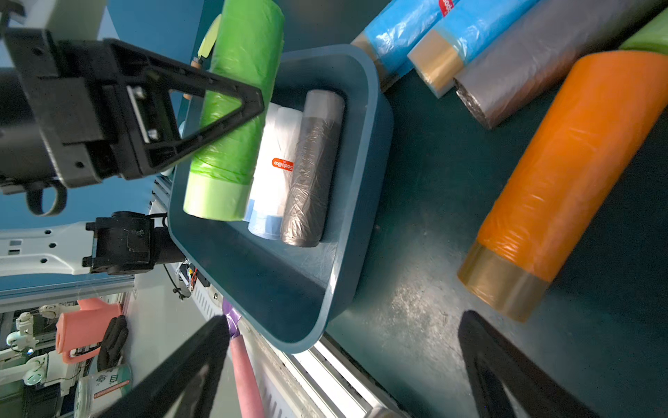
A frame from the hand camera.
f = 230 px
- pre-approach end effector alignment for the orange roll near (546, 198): Right 116mm, up 29mm
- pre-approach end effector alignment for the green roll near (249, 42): Left 62mm, up 105mm
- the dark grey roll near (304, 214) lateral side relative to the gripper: Left
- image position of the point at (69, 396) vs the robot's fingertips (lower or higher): Lower
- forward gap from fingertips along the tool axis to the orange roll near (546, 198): 58mm
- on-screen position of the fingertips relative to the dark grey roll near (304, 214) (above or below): Below
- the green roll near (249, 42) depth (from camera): 157mm
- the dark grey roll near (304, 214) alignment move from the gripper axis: Left 35mm, down 32mm
